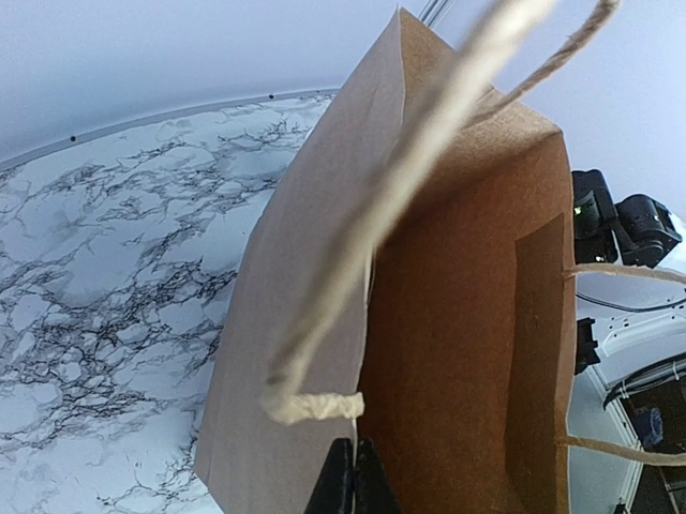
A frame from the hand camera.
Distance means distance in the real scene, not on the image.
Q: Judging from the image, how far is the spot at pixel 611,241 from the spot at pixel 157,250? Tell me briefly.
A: The distance is about 0.574 metres.
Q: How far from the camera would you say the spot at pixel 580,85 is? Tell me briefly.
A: I'd say 0.572 metres.
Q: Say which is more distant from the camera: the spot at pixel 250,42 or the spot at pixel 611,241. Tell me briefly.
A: That's the spot at pixel 250,42.
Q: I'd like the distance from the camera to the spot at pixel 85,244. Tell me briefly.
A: It's 0.390 metres away.
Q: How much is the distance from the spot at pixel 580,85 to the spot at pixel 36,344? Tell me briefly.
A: Best guess: 0.990 metres.
